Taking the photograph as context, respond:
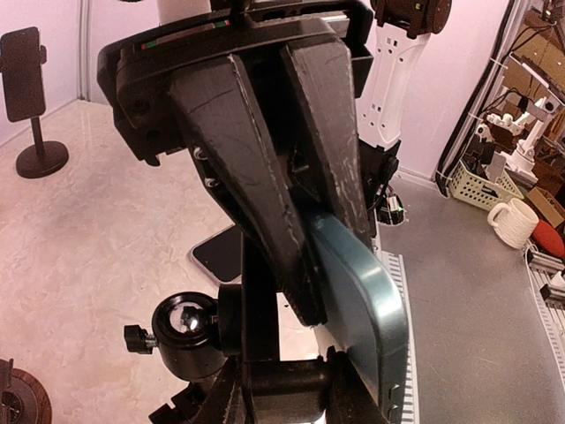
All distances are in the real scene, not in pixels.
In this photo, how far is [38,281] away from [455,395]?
549 mm

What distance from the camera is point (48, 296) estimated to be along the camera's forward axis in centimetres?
29.2

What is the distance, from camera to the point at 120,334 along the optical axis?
0.293 meters

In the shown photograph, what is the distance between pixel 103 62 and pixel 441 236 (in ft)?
2.052

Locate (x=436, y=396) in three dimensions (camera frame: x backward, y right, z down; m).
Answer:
(-0.308, 0.190, 0.228)

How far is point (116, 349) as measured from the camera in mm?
277

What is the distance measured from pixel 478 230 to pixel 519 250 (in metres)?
0.140

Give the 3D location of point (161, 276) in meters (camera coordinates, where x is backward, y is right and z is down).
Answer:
(-0.366, -0.152, 0.080)

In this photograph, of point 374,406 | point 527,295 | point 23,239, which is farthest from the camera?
point 527,295

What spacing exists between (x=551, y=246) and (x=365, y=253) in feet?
6.748

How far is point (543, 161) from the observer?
282.9cm

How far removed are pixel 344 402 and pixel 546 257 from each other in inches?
32.09

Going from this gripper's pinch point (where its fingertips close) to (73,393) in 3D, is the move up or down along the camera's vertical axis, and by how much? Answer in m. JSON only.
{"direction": "down", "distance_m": 0.129}

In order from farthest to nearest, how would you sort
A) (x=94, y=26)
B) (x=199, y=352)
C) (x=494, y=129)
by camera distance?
(x=494, y=129), (x=94, y=26), (x=199, y=352)

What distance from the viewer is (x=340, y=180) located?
0.082 metres

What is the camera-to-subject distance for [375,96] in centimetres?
41.8

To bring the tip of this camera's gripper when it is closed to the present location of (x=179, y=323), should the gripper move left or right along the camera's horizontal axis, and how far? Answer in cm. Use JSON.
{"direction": "left", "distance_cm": 4.3}

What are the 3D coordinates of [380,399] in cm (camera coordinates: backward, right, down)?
(-6.4, 2.4, 4.6)

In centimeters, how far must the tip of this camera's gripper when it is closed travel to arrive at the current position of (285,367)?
1.9

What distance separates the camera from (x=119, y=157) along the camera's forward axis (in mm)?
530

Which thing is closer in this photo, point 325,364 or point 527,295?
point 325,364

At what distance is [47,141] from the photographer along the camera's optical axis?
19.29 inches

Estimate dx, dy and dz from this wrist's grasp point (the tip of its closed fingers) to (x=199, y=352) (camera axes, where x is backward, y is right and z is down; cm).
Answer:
(-1.8, -3.5, 0.5)

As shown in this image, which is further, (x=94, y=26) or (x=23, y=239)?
(x=94, y=26)

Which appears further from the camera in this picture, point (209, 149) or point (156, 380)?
point (156, 380)

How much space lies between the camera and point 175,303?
0.123 metres

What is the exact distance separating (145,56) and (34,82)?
45.9cm
